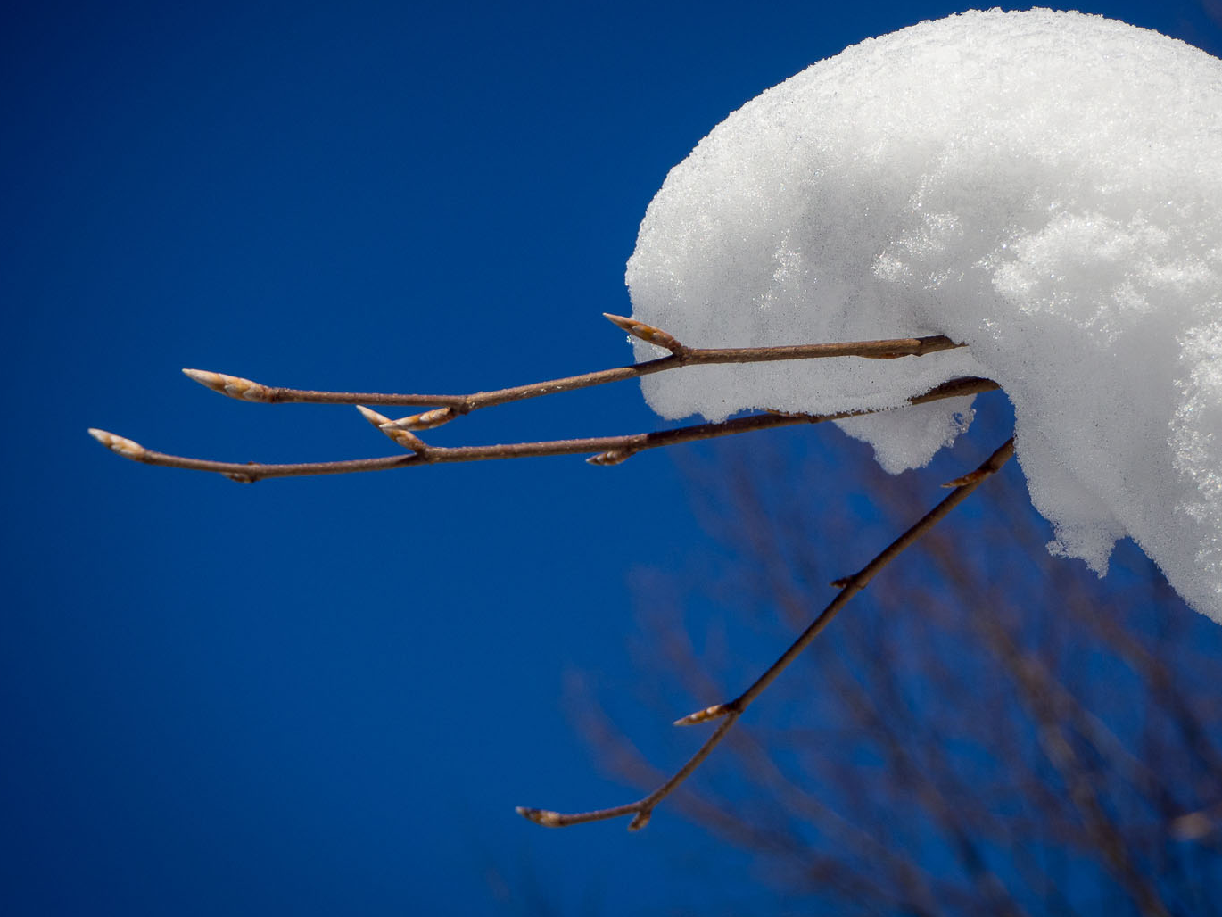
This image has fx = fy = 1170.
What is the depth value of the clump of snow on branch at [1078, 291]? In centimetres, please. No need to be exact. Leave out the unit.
25

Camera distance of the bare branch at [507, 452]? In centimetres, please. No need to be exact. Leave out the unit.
22

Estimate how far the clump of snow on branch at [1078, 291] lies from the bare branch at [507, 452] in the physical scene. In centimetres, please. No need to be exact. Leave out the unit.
12

